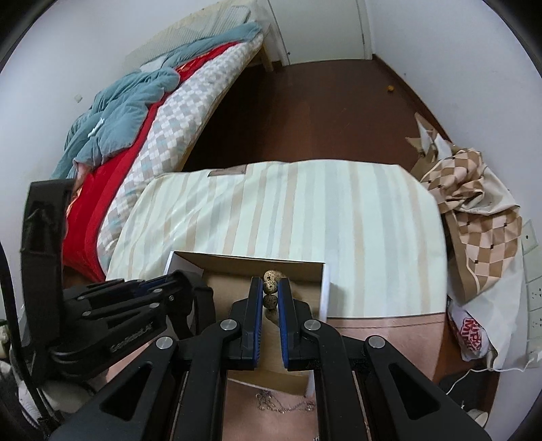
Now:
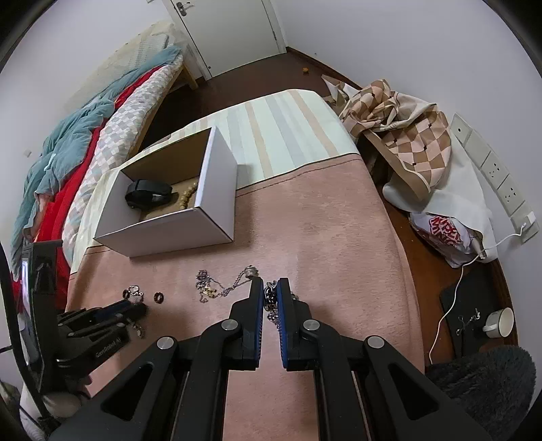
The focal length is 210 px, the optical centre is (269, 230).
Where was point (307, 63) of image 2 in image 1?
[394, 81]
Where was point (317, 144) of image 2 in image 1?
[415, 287]
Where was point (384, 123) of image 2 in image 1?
[466, 203]
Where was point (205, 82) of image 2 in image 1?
[281, 68]
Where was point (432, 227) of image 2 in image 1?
[463, 327]
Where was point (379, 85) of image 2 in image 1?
[474, 160]
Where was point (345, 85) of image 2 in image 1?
[437, 136]
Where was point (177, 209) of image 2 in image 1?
hidden
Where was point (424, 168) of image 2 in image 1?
[483, 272]
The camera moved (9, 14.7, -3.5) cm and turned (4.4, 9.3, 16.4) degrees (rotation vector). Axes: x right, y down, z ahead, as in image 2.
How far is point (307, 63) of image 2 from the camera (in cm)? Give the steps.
Same point in image 1: (394, 81)
Lens distortion: too large to triangulate
Depth by eye ≈ 136.2 cm
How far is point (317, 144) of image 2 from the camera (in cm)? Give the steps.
Same point in image 1: (415, 287)
Lens distortion: too large to triangulate
Depth by eye ≈ 25.0 cm
